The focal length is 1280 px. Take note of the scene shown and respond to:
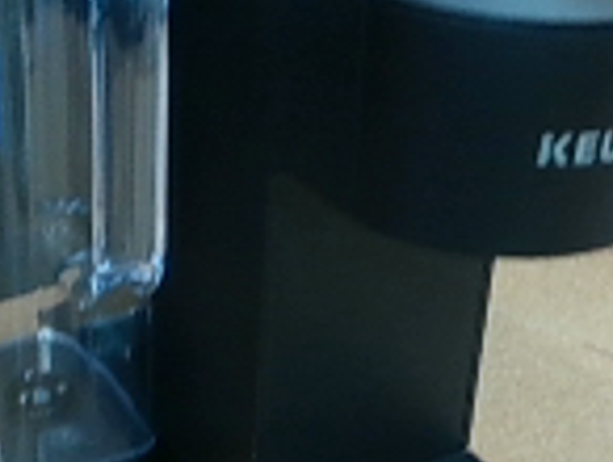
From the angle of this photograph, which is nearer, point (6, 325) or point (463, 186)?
point (463, 186)

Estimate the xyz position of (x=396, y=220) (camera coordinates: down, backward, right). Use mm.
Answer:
(-3, -408, 29)

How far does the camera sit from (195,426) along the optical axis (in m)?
0.559

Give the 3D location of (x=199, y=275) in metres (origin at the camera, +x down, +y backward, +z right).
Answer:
(0.018, -0.525, -0.044)

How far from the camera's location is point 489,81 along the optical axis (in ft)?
1.245

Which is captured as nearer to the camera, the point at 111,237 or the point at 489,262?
the point at 111,237

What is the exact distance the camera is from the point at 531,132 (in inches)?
15.16

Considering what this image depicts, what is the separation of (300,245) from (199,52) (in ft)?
0.268

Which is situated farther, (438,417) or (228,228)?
(438,417)

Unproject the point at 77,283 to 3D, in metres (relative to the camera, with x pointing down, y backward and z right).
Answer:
(0.020, -0.490, -0.087)

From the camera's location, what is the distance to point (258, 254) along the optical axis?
19.01 inches

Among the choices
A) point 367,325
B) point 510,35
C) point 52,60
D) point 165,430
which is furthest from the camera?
point 165,430

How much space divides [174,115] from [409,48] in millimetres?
154

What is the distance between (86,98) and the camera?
45.6cm

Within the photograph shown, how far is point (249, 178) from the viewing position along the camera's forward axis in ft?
1.561

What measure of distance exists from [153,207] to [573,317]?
379 mm

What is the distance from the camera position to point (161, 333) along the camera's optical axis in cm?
56.7

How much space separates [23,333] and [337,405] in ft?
0.431

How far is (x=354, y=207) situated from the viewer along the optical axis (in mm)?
421

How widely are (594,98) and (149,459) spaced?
0.291 m

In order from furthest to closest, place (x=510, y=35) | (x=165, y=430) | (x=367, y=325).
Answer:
(x=165, y=430) → (x=367, y=325) → (x=510, y=35)

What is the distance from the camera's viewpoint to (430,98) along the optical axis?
1.271ft

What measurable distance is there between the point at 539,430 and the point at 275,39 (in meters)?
0.309
